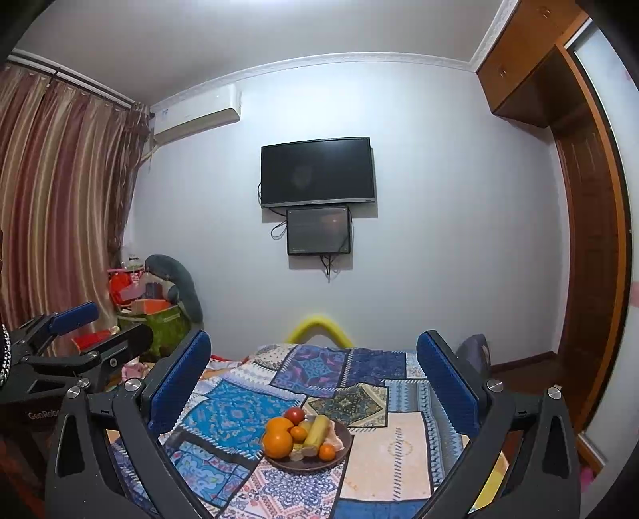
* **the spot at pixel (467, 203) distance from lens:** 4.5 ft.
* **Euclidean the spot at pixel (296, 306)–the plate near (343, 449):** 4.0 ft.
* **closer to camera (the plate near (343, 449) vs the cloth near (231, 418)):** The plate.
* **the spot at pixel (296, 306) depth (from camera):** 5.2 ft.
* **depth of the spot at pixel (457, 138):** 4.4 ft.
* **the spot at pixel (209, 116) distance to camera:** 4.9 ft.
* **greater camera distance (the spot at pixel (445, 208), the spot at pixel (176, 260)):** The spot at pixel (176, 260).
